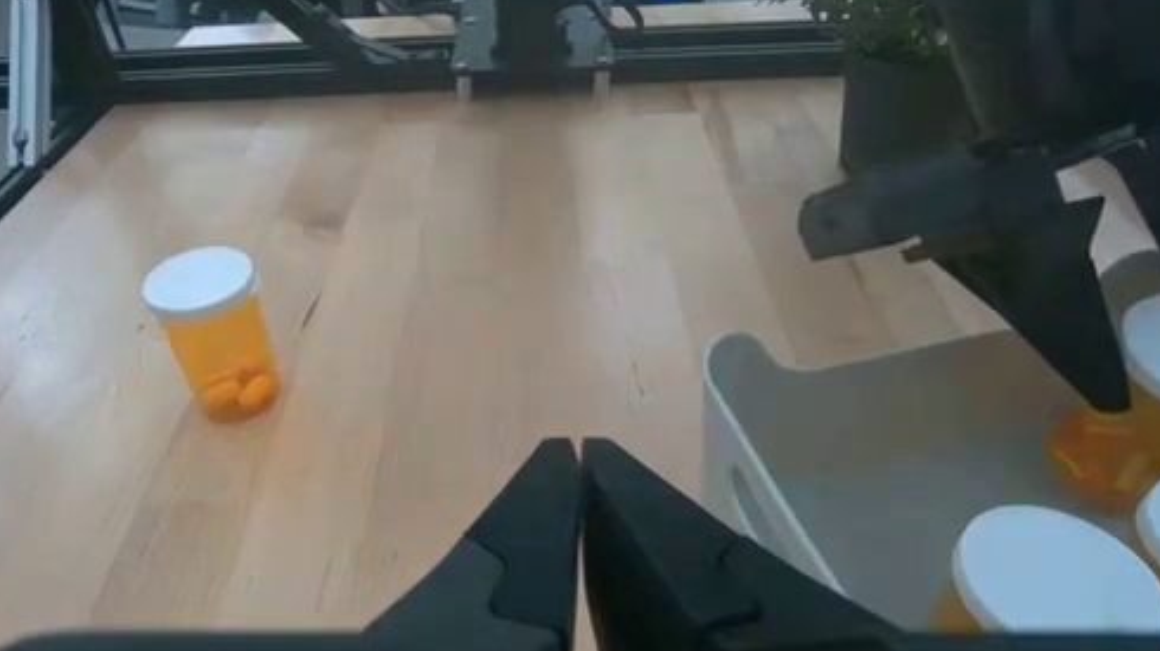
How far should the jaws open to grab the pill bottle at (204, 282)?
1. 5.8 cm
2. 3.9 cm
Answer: 2. 3.9 cm
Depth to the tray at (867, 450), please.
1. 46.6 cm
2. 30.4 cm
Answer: 2. 30.4 cm
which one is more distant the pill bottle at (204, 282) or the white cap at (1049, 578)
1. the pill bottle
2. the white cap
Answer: 1. the pill bottle
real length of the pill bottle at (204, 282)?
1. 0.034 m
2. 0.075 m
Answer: 2. 0.075 m
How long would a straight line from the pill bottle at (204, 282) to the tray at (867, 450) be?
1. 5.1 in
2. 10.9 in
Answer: 2. 10.9 in
